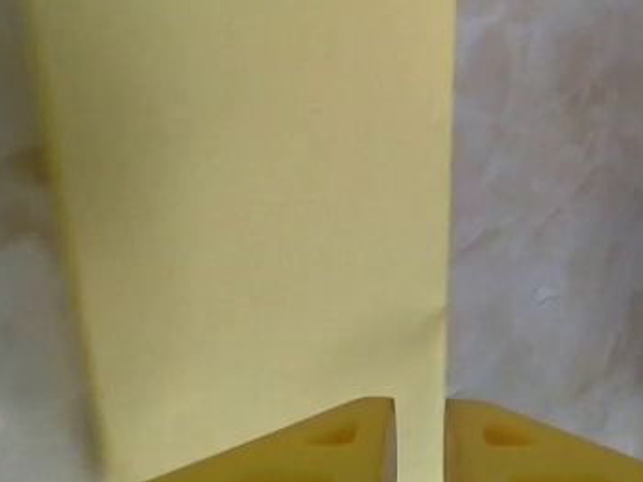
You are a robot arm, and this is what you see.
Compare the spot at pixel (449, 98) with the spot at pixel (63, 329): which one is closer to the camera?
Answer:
spot at pixel (63, 329)
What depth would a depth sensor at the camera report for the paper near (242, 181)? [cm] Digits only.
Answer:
15.0
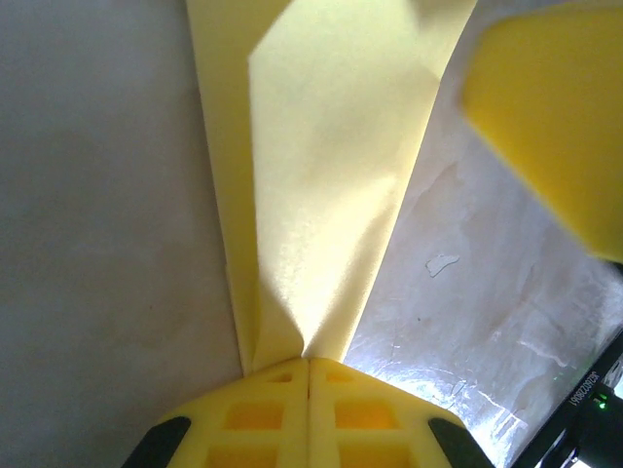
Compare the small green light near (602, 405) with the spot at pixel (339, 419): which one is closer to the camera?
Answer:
spot at pixel (339, 419)
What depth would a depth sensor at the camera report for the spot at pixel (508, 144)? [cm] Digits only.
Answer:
6.1
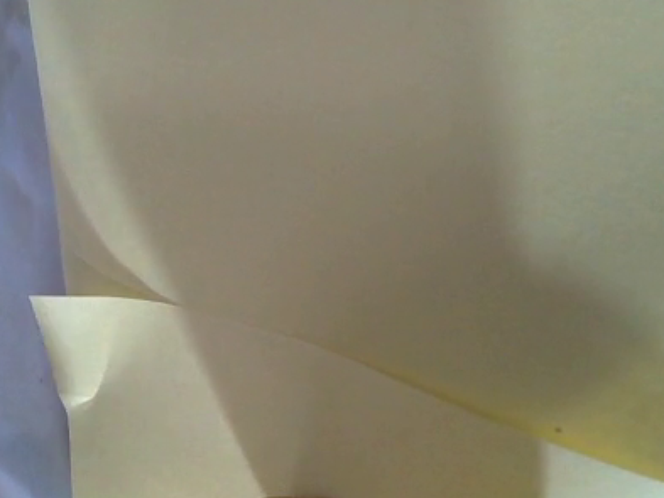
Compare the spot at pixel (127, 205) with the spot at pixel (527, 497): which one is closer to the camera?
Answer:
spot at pixel (527, 497)
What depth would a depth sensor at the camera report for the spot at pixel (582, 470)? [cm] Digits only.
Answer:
6.6
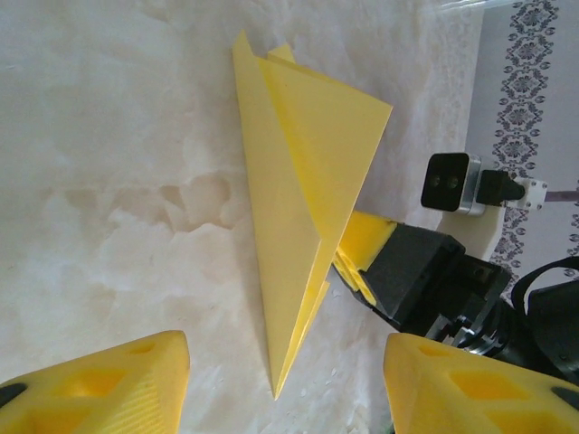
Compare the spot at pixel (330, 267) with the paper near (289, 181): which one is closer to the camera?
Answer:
paper near (289, 181)
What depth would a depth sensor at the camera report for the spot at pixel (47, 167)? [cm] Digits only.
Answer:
11.2
